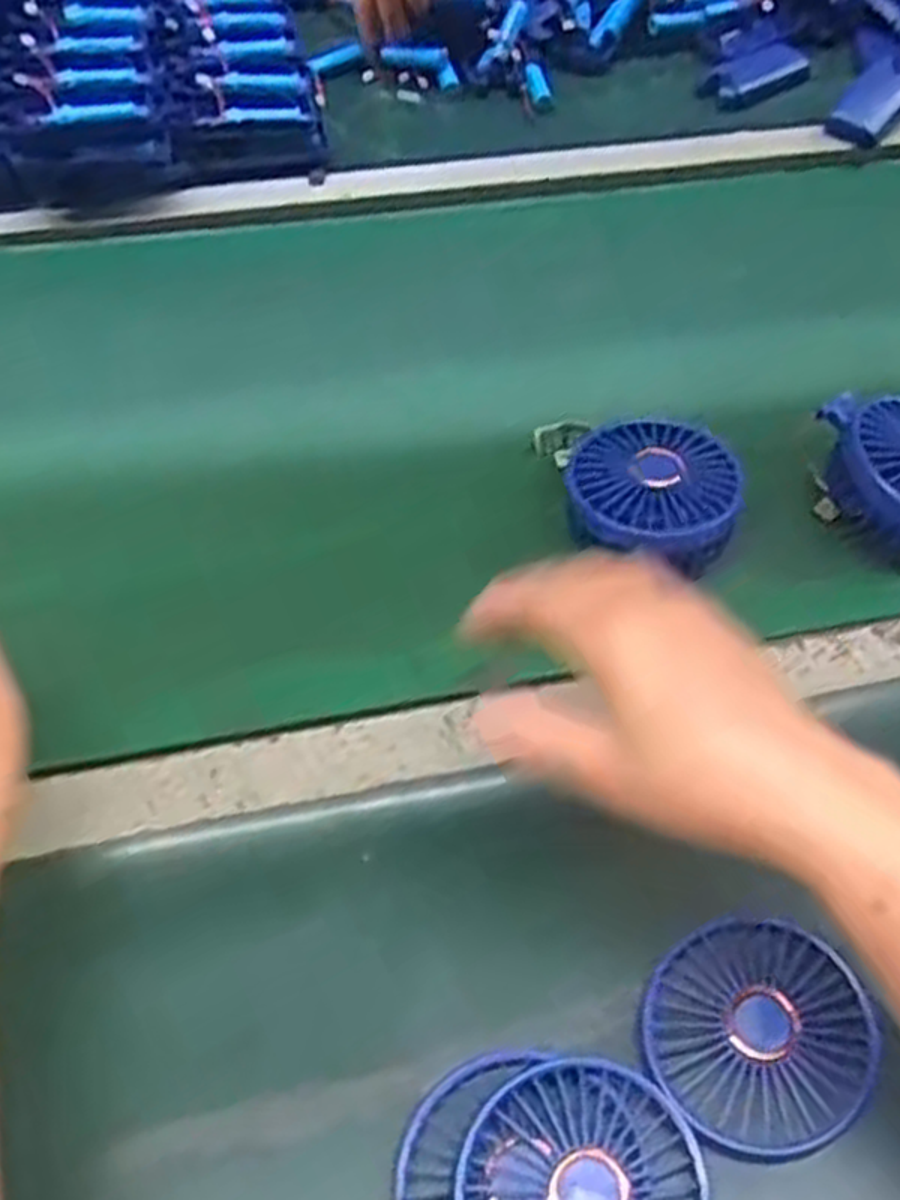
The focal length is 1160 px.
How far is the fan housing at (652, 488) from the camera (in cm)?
58.8
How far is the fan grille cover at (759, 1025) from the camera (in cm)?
44.3
